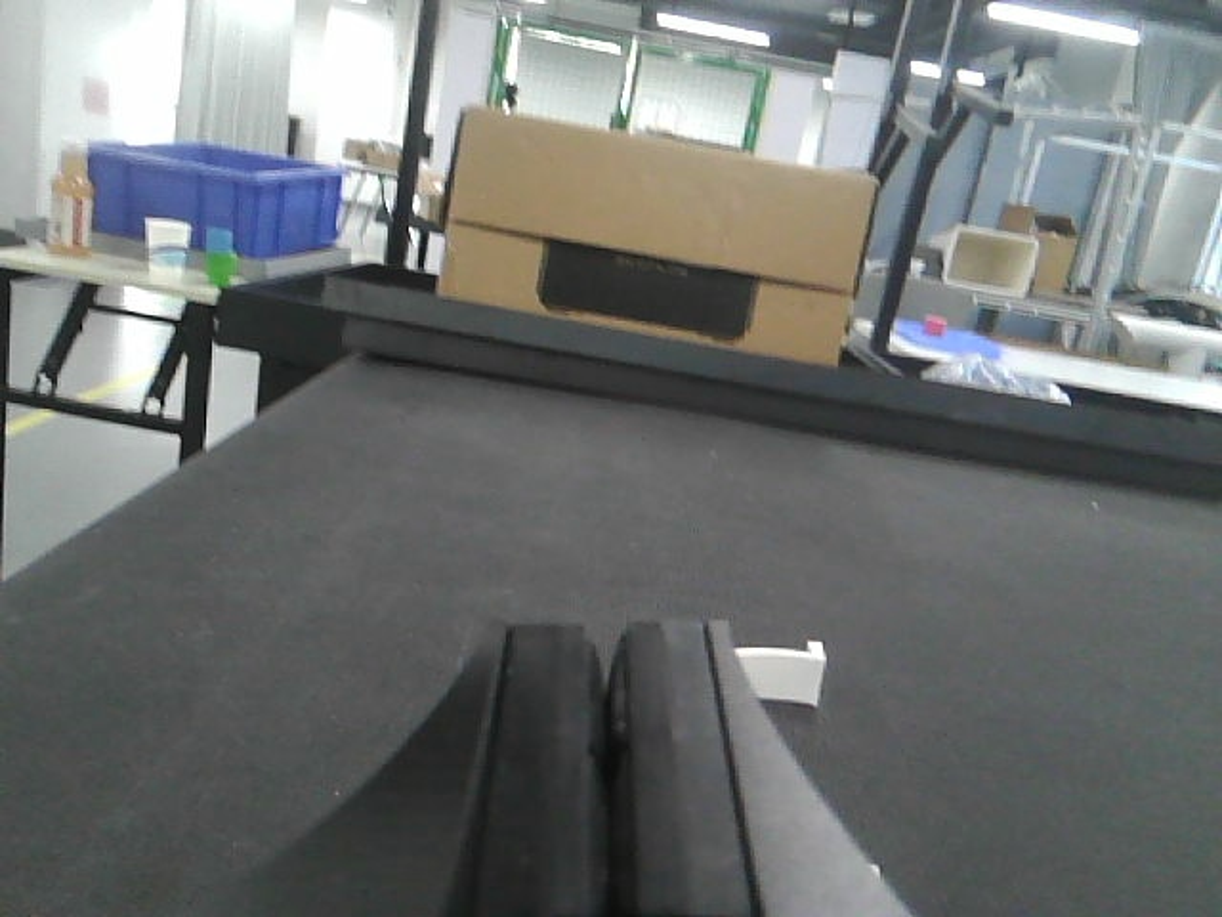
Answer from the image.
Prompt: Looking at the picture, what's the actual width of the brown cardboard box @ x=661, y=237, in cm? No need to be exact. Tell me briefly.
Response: Best guess: 21 cm.

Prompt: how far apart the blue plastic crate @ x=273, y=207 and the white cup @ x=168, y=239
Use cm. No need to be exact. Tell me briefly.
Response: Roughly 21 cm in a straight line.

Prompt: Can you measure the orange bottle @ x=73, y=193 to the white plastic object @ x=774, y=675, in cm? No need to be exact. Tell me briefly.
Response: Estimated: 150 cm.

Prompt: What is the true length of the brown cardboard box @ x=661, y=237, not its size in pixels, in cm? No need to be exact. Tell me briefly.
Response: That's around 46 cm.

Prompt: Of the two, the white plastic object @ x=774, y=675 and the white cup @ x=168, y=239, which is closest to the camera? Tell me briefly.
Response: That would be the white plastic object.

